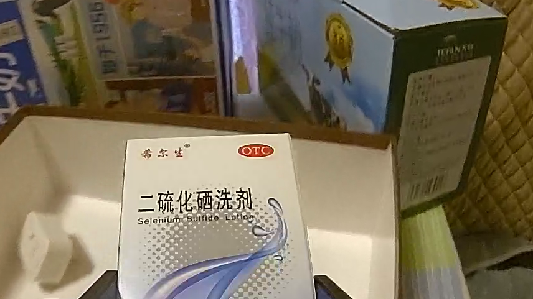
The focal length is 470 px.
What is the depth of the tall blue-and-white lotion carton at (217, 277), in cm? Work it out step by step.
Actual size ≈ 5.7 cm
Edges: (117, 275), (314, 280)
Size in pixels = √((314 − 117)² + (280 − 275)²) = 197 px
Distance from the camera = focal length × actual size / size in pixels = 470 × 5.7 / 197 = 13.6 cm
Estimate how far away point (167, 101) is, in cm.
45.4
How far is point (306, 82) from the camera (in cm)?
46.2
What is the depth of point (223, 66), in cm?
42.2
